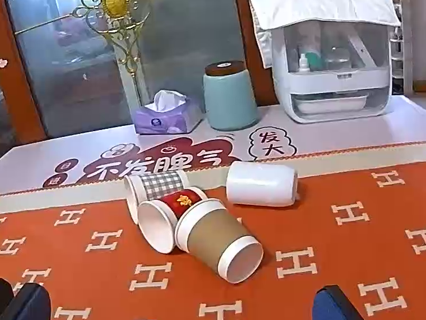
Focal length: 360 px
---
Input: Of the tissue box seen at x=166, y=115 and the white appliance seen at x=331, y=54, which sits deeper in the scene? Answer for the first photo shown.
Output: the tissue box
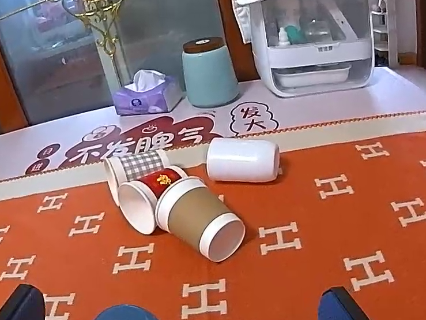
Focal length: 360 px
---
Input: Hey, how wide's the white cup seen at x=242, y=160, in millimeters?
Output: 59 millimetres
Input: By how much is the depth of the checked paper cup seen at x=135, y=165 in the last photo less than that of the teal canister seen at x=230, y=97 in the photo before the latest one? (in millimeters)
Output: 233 millimetres
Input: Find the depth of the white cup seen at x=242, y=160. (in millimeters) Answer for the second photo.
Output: 474 millimetres
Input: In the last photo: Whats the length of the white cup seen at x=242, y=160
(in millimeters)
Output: 100 millimetres
